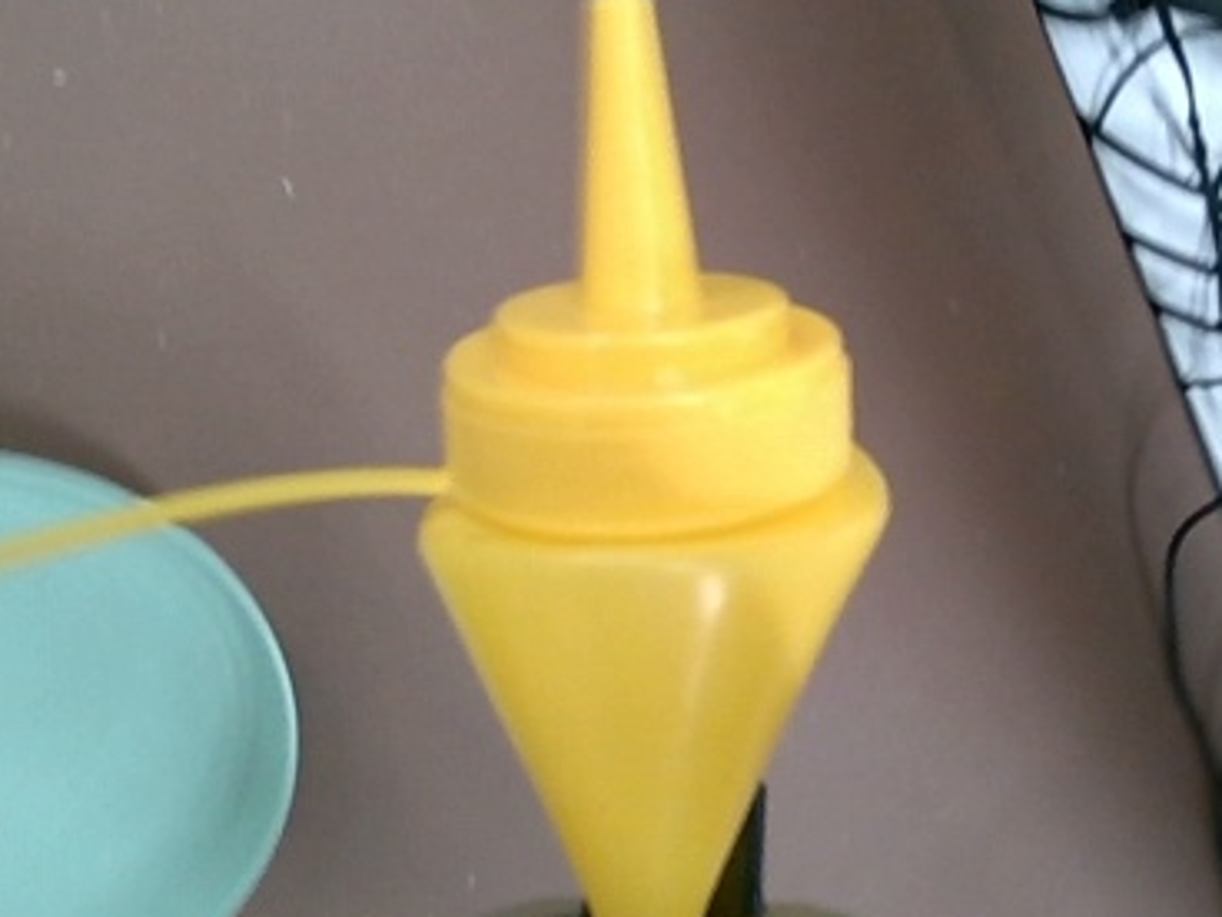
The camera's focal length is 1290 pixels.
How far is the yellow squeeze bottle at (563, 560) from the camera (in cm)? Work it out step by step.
True size ≈ 3.9 cm
Edge pixels: (425, 516), (820, 642)
Size in the image = √((820 - 425)² + (642 - 516)²) = 415 px
Depth = focal length · true size / size in the image = 1290 · 3.9 / 415 = 12.1 cm
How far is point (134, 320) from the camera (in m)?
0.397
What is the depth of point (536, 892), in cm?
50.0
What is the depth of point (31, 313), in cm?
38.4
